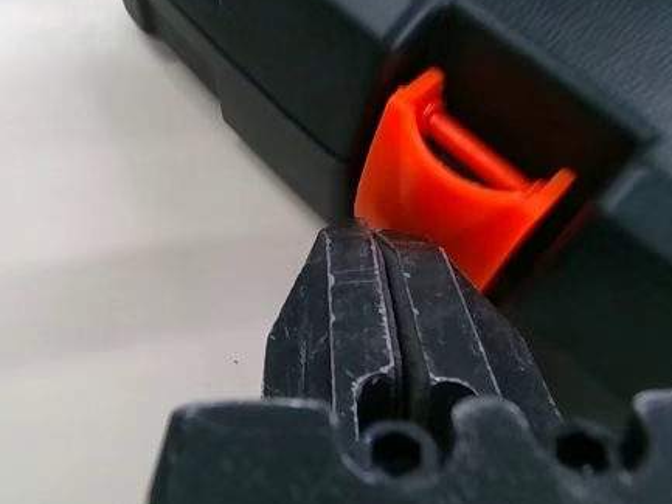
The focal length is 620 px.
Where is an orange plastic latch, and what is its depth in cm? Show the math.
Location: (452, 174)
Edge pixels: (377, 128), (524, 240)
Size in pixels = √((524 - 377)² + (240 - 128)²) = 185 px
Real size ≈ 2.7 cm
Distance from the camera = focal length · real size / size in pixels = 620 · 2.7 / 185 = 9.0 cm
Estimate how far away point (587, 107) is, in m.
0.083
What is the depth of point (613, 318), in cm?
8.3
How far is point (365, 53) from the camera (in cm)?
9.1
